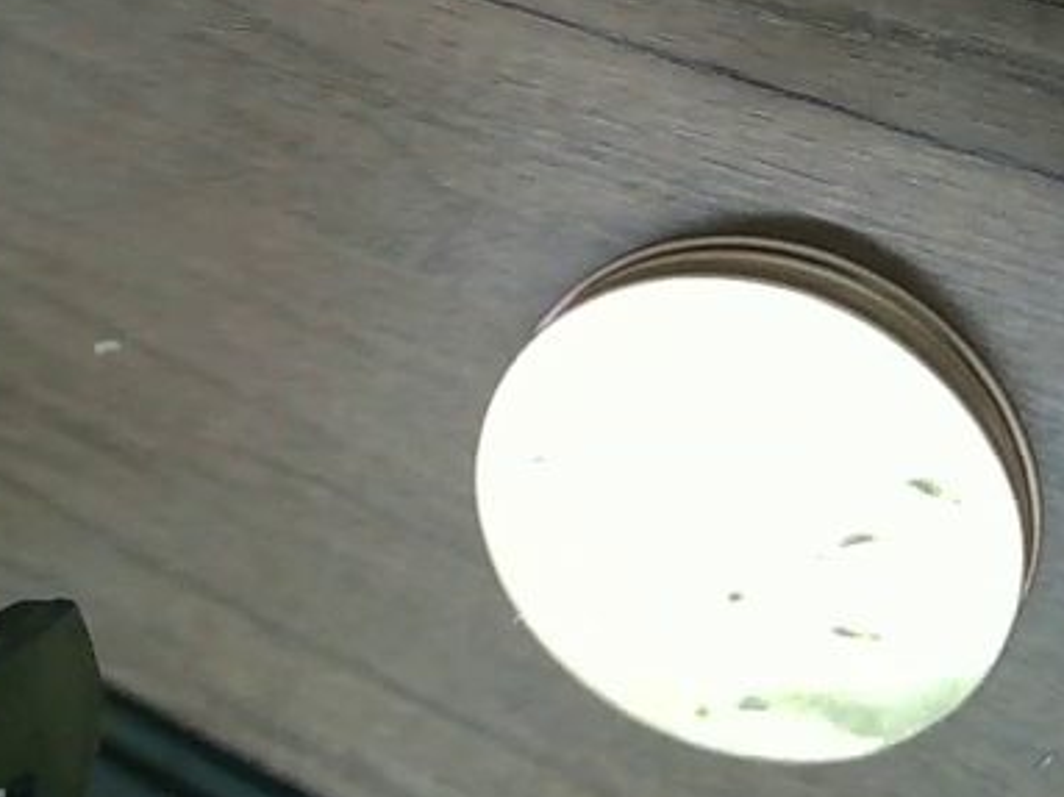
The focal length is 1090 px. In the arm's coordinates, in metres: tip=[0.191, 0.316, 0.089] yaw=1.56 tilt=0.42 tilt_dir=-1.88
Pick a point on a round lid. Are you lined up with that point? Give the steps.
Round lid: at (751, 515)
Where the gripper would land: (772, 401)
Gap right in the image ≈ -0.002 m
Gap up in the image ≈ -0.018 m
Image right, in the arm's axes = (cos(yaw), sin(yaw)) = (cos(1.56), sin(1.56)) = (0.011, 1.000)
Image up, in the arm's axes = (-sin(yaw), cos(yaw)) = (-1.000, 0.011)
Move = gap right · image right + gap up · image up = -0.002 · (0.011, 1.000) + (-0.018) · (-1.000, 0.011) = (0.018, -0.002) m
Target = tip + move = (0.191, 0.316) + (0.018, -0.002) = (0.209, 0.314) m
Length of the move = √(0.018² + (-0.002)²) = 0.018 m
Lined up (within 0.02 m)? 0.018 < 0.02, so yes
